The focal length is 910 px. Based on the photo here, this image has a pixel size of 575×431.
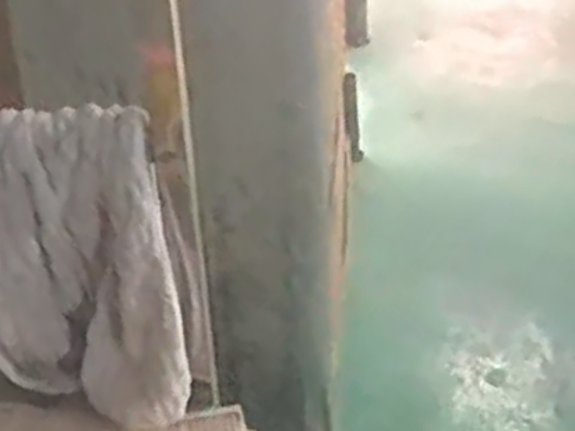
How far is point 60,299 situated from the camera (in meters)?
1.03

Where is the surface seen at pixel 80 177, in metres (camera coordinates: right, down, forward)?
(-0.219, -0.040, 0.950)

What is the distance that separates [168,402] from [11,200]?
0.905 ft

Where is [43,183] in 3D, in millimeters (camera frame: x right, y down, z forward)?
(-255, -34, 941)

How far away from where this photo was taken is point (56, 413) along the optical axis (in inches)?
42.36

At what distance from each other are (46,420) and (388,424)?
3.261 ft

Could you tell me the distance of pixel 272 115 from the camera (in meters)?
1.64

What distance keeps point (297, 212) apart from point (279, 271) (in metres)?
0.12

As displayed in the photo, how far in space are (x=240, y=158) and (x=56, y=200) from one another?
0.72 meters

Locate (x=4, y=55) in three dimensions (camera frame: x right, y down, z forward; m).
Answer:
(-0.487, -0.276, 1.541)

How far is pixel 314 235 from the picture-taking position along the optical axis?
1837 millimetres

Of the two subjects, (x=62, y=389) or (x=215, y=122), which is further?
(x=215, y=122)

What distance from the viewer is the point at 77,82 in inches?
59.63

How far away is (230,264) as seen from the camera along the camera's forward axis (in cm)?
176.2

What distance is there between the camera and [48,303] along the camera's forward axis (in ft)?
3.36

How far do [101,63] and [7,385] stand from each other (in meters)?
0.59

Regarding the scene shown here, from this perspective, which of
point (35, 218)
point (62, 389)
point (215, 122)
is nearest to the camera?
point (35, 218)

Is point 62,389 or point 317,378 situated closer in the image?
point 62,389

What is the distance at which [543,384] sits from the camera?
2.08 metres

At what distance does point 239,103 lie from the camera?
62.87 inches

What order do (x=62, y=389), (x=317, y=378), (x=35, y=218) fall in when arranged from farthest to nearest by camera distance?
(x=317, y=378) → (x=62, y=389) → (x=35, y=218)

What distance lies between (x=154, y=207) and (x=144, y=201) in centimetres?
1.3

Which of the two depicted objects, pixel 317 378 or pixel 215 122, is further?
pixel 317 378
